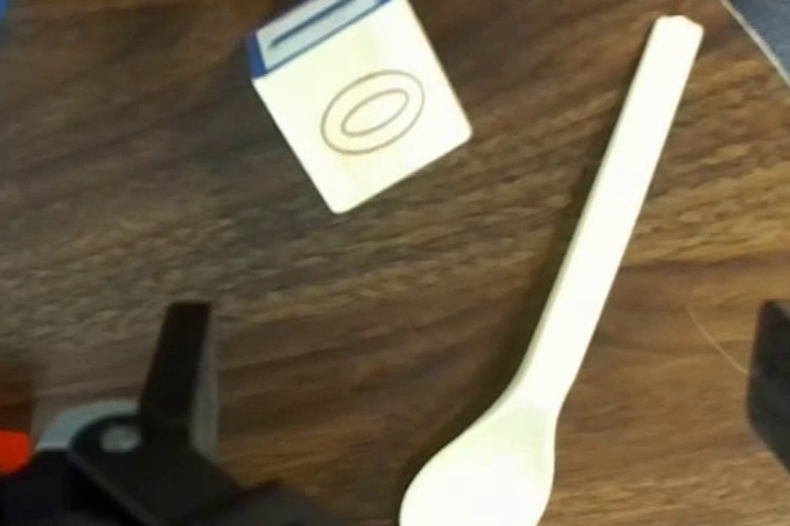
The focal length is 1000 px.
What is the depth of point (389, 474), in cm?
25.3
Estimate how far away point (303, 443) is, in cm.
24.5
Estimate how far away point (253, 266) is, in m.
0.22
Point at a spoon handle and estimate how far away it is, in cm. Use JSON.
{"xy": [541, 386], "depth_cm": 23.8}
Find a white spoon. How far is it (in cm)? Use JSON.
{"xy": [479, 489], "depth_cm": 25.4}
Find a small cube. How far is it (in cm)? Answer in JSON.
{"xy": [352, 85], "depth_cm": 17.2}
